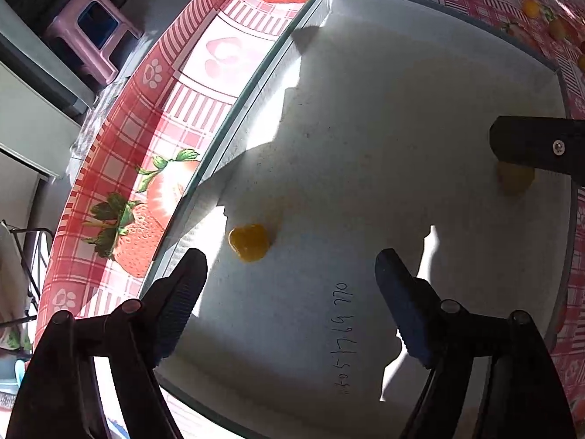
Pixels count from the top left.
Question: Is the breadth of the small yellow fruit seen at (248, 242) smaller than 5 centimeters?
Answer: yep

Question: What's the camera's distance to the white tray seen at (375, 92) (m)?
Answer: About 0.163 meters from the camera.

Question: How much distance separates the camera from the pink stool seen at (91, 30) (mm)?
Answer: About 901 millimeters.

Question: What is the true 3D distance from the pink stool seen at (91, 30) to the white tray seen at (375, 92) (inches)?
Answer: 56.9 inches or so.

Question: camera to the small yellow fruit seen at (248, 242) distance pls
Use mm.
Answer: Depth: 129 millimeters.

